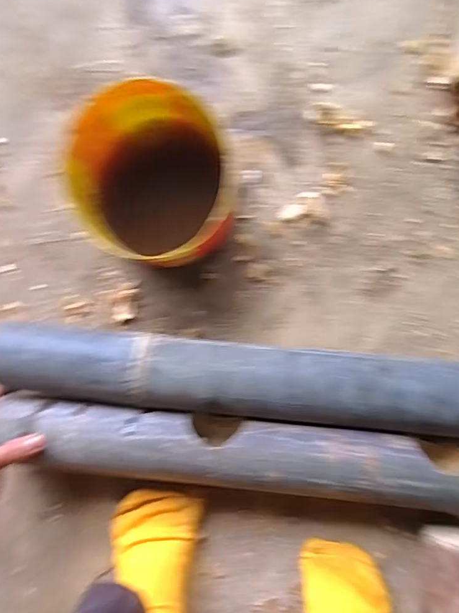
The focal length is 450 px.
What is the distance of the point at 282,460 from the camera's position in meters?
0.416

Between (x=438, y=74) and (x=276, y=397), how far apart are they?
14.37 inches

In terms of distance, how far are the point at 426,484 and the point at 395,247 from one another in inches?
9.51

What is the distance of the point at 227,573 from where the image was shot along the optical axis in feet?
1.550

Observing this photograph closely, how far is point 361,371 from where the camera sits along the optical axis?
0.416m

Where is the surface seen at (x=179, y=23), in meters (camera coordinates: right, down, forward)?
(-0.052, -0.297, 0.510)

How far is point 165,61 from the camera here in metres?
0.508

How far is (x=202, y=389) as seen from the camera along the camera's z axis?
0.419 metres

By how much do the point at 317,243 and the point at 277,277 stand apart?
55 mm

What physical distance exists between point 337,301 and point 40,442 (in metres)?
0.334

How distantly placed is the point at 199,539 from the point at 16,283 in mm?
352

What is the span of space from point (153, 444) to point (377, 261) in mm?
298

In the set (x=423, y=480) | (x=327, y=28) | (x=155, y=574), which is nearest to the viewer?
(x=423, y=480)

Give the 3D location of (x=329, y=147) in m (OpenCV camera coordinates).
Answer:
(0.106, -0.167, 0.490)

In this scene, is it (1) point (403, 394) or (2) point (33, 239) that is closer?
(1) point (403, 394)

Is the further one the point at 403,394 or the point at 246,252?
the point at 246,252

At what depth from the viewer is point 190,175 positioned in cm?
48.6

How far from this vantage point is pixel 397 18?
0.488 metres

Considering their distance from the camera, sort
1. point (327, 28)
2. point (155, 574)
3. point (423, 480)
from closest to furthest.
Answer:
point (423, 480), point (155, 574), point (327, 28)

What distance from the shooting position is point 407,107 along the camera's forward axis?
0.487 meters

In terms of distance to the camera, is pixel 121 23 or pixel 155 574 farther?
pixel 121 23

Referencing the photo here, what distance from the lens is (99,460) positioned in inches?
16.60

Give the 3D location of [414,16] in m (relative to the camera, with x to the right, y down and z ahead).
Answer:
(0.190, -0.295, 0.487)
